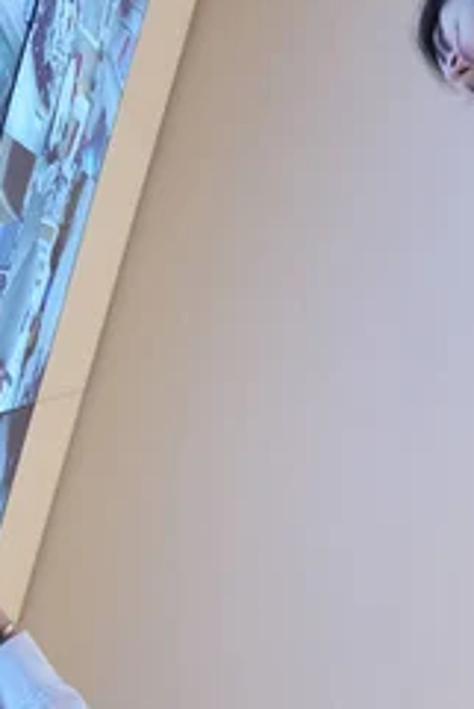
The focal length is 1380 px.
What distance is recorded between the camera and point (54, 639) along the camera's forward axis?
8.58 ft

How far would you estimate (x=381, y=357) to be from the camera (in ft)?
8.72

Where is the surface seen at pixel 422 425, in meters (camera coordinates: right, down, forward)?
(0.35, 0.14, 2.63)

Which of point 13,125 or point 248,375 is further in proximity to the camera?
point 248,375

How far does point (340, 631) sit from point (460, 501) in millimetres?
337

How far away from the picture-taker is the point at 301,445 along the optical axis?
8.67ft

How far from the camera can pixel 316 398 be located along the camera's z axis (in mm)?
2654

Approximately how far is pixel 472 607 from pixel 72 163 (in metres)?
1.20

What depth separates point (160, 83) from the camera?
2.60 m

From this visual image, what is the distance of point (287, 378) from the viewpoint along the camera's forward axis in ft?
8.74

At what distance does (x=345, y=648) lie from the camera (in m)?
2.58

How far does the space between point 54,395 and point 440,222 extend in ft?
2.70

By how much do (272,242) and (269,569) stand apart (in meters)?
0.63

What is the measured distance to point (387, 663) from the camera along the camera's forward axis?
2.57m

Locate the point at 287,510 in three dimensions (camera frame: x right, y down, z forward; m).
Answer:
(0.10, 0.30, 2.63)

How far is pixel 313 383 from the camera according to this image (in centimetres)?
266

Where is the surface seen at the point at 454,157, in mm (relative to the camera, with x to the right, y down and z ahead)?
(419, -377, 2681)

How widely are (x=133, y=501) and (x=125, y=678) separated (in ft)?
1.10

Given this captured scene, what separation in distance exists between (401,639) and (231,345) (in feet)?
2.14

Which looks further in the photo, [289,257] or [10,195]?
[289,257]
